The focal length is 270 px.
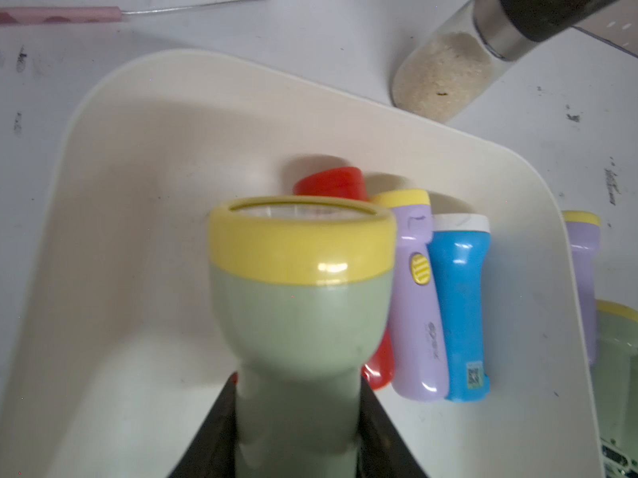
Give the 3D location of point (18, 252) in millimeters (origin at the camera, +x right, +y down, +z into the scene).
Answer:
(-154, 6, 124)

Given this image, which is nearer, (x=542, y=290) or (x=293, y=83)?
(x=293, y=83)

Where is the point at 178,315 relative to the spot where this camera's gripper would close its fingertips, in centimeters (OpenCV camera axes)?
(-7.2, -0.8, 5.2)

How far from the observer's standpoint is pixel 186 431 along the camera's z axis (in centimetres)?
14.1

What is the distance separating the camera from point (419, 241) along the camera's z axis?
172 mm

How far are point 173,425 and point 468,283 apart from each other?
0.196 m

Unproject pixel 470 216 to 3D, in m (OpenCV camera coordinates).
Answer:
(0.099, -0.014, 0.187)

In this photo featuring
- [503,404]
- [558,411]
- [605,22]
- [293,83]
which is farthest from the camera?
[605,22]

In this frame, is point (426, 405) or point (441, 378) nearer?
point (441, 378)

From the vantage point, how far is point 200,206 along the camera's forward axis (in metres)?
0.161

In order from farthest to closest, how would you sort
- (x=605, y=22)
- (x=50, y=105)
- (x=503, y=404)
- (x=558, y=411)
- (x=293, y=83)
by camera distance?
(x=605, y=22)
(x=503, y=404)
(x=558, y=411)
(x=50, y=105)
(x=293, y=83)

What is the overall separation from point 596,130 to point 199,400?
0.533 meters

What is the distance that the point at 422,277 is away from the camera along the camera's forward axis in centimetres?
17.0

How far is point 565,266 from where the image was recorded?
0.568 feet

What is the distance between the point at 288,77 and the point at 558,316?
0.646ft

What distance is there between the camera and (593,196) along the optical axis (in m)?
0.350

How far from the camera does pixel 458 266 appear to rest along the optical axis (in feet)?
0.621

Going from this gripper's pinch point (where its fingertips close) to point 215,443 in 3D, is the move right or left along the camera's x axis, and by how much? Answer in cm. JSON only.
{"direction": "left", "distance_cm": 1.7}

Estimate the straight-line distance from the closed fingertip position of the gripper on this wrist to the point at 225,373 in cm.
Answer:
7.8

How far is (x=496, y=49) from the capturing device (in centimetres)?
18.1

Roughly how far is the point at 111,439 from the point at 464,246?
0.225m

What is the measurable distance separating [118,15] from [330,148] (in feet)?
0.512

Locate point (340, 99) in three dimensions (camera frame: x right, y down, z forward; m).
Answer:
(0.010, -0.063, 0.130)

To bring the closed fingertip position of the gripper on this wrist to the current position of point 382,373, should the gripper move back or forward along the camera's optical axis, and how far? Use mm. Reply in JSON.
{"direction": "forward", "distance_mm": 62}

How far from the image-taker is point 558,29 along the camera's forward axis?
16.7 centimetres

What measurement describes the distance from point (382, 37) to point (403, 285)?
221 millimetres

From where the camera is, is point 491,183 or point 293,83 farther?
point 491,183
